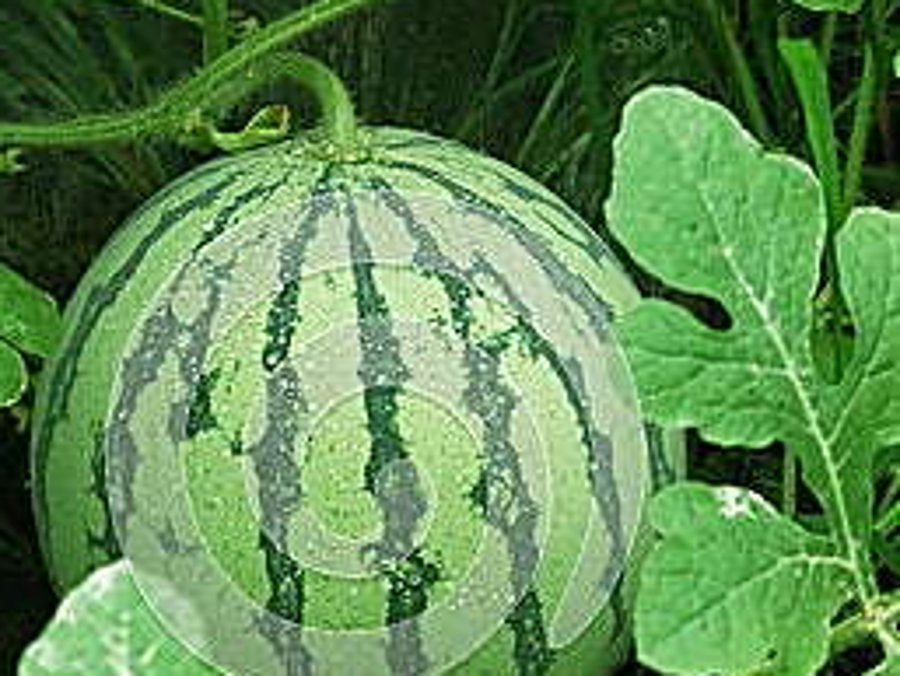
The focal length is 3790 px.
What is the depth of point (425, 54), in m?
1.590
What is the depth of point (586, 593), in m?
1.313
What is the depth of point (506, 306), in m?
1.302
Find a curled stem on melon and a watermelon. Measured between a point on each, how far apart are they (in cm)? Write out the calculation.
Curled stem on melon: at (299, 75), depth ≈ 134.7 cm
Watermelon: at (362, 453), depth ≈ 127.2 cm
Offset in the image plane ≈ 13.6 cm
Depth offset = 134.7 - 127.2 = 7.5 cm
Distance = sqrt(offset in the image plane^2 + depth offset^2) = sqrt(13.6^2 + 7.5^2) = 15.5 cm
